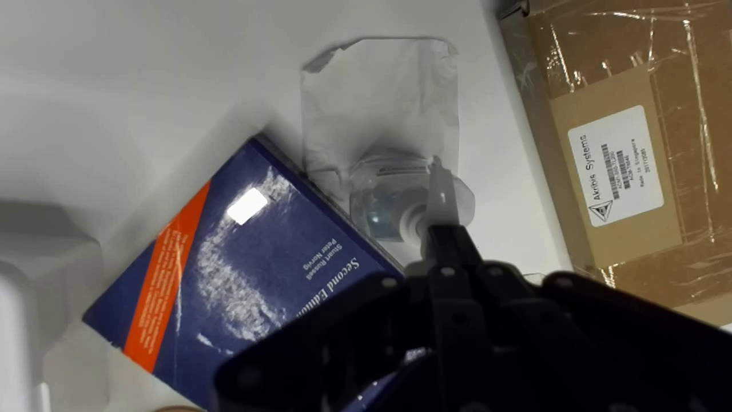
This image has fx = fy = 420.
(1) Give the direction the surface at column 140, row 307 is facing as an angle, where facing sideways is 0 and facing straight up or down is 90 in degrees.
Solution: 87
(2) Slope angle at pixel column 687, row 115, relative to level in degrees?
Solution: 6
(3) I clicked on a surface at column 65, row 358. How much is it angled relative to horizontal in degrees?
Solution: 76
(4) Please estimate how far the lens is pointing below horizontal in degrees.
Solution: 76
